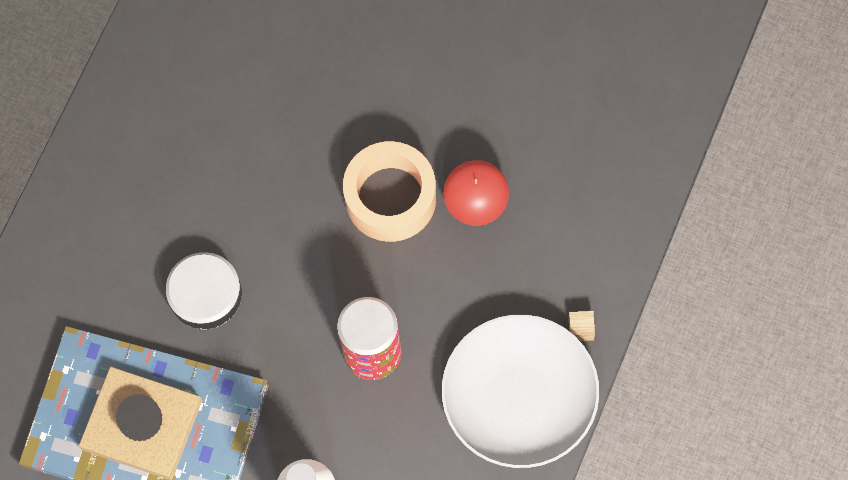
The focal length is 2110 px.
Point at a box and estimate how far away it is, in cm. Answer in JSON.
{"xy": [152, 450], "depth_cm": 236.2}
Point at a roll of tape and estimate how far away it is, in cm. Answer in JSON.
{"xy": [385, 160], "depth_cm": 247.8}
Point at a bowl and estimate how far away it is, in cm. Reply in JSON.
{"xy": [520, 391], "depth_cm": 241.3}
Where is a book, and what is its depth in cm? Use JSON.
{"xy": [81, 389], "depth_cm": 241.0}
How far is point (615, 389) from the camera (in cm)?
332.9
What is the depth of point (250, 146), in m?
2.517
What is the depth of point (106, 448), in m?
2.364
